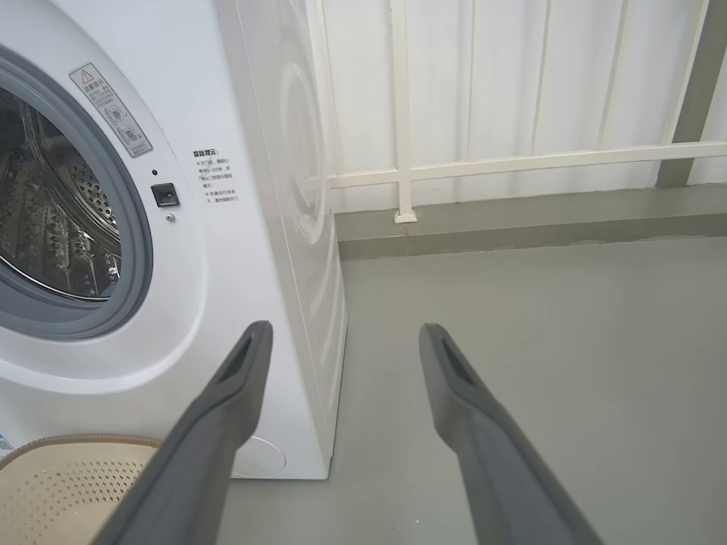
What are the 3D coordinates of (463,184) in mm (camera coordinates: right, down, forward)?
(303, -267, 1147)

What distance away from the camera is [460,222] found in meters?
1.068

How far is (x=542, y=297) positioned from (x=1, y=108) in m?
1.030

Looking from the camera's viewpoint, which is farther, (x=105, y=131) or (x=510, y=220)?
(x=510, y=220)

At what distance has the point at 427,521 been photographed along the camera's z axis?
1.576 feet

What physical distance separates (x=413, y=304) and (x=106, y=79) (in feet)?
2.338

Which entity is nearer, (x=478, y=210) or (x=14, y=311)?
(x=14, y=311)

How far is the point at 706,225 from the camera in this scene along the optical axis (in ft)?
3.203

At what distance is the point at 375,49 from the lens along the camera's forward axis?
2.981ft

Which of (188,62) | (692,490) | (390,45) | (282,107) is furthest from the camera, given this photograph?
(390,45)

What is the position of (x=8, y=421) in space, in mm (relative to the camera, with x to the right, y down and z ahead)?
(-515, 219, 484)

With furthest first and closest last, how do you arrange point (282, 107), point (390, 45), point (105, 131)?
point (390, 45) > point (282, 107) > point (105, 131)

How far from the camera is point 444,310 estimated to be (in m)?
0.838

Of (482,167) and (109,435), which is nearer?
(109,435)

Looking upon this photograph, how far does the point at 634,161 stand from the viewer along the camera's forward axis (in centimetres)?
102.2

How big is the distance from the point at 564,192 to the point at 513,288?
47.2cm

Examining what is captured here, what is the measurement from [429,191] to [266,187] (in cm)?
89.4

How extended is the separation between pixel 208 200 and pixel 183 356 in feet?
0.639

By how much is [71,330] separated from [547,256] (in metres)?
0.999

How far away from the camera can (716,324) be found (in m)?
0.716

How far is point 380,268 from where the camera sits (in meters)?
1.029

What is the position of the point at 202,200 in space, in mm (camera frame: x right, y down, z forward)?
(-140, -62, 313)

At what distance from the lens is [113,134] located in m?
0.303
